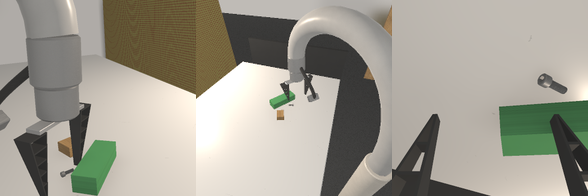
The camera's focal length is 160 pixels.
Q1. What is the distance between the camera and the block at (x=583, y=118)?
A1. 0.131 m

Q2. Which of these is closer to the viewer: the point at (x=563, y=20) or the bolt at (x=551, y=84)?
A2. The point at (x=563, y=20)

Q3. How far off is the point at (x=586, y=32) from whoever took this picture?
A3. 0.098 m

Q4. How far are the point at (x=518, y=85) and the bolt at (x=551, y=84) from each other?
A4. 0.024 m

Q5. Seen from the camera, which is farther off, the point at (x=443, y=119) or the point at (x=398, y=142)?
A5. The point at (x=398, y=142)

